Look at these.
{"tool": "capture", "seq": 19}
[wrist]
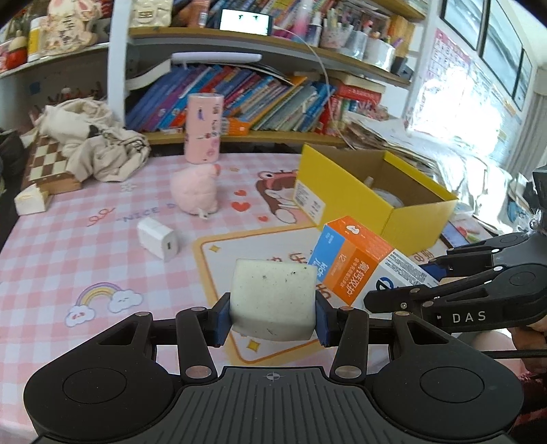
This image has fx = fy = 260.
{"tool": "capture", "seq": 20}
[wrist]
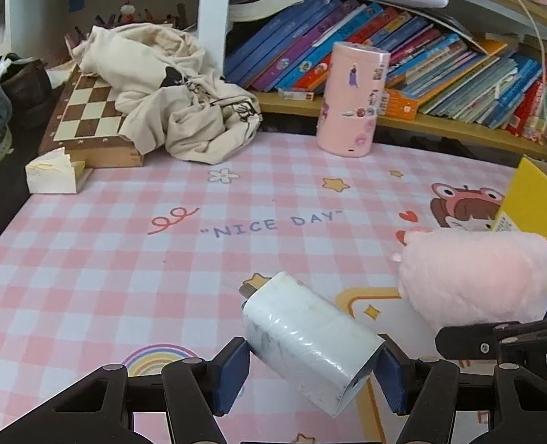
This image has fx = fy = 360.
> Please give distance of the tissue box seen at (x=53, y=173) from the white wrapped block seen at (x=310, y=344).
40.6 centimeters
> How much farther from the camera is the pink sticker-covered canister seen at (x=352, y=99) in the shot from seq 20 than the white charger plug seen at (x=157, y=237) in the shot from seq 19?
19.1 centimeters
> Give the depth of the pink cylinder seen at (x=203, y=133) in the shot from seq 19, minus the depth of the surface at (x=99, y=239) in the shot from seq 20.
18.7 centimeters
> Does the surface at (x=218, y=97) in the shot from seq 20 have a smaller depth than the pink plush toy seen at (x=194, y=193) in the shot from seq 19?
No
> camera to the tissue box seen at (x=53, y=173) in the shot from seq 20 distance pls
38.8 centimeters
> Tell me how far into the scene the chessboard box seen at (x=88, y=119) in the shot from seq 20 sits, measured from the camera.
43.7 centimeters
